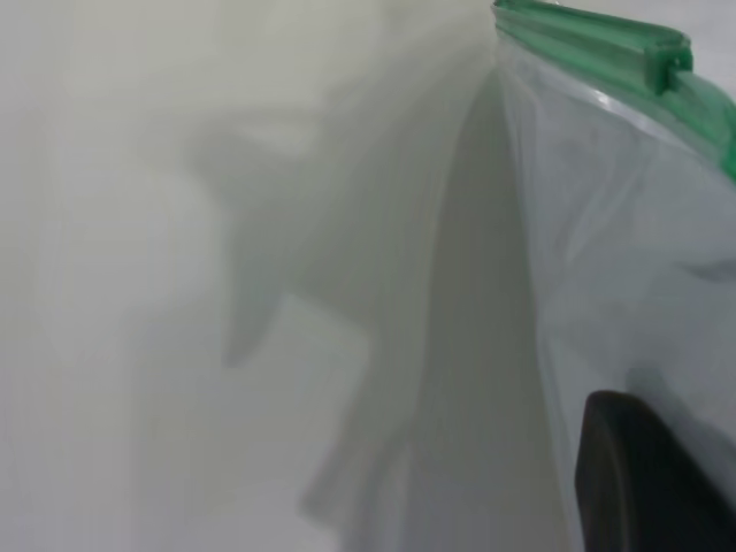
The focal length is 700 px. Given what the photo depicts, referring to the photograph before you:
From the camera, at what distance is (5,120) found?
274 mm

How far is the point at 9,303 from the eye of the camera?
246mm

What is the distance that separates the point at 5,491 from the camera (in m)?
0.223

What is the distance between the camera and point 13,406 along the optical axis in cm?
23.4
